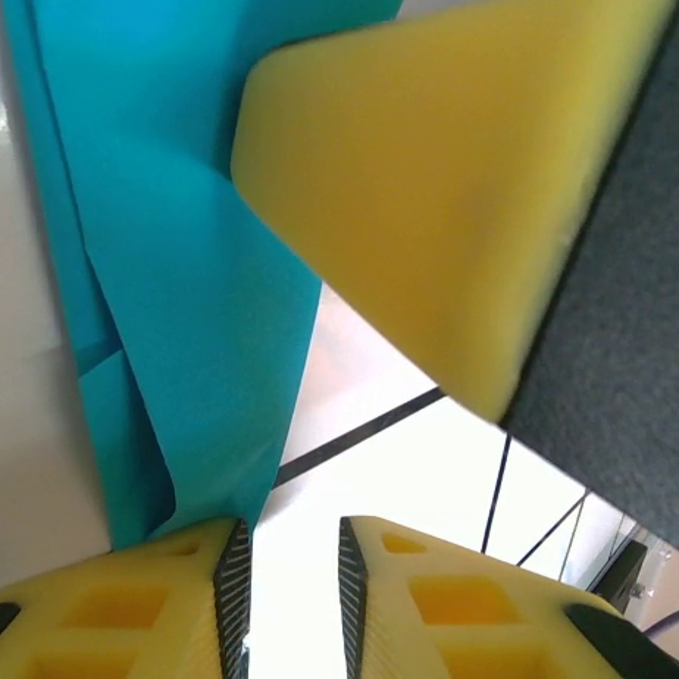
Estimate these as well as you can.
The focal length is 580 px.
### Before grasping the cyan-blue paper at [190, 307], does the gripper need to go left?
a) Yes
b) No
a) Yes

